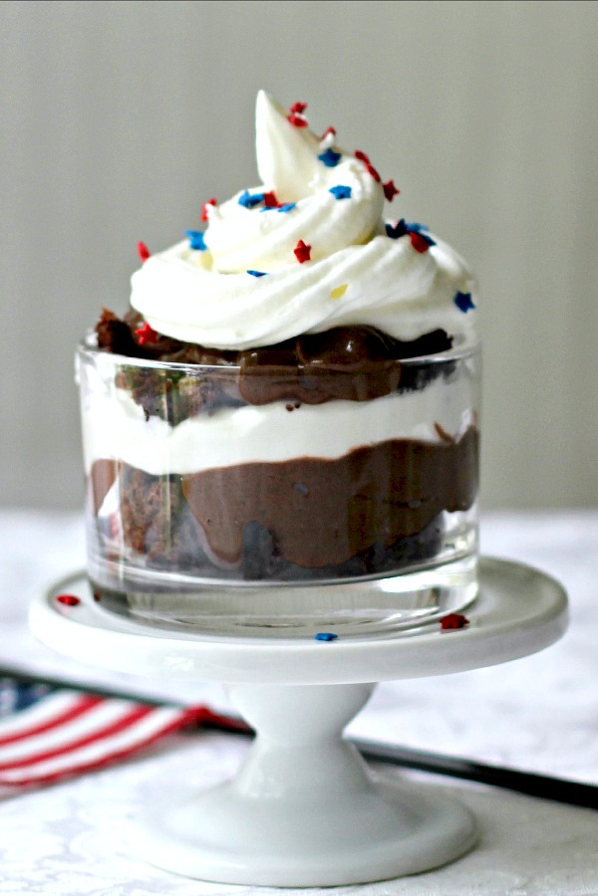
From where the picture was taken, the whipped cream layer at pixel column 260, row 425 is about 384 millimeters away.
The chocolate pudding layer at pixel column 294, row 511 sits 386 millimeters from the camera.
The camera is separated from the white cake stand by 426 millimeters.
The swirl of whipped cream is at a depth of 386 millimeters.
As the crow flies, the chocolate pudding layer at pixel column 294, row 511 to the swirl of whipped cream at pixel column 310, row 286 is 49 millimeters.
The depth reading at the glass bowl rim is 401 millimeters.
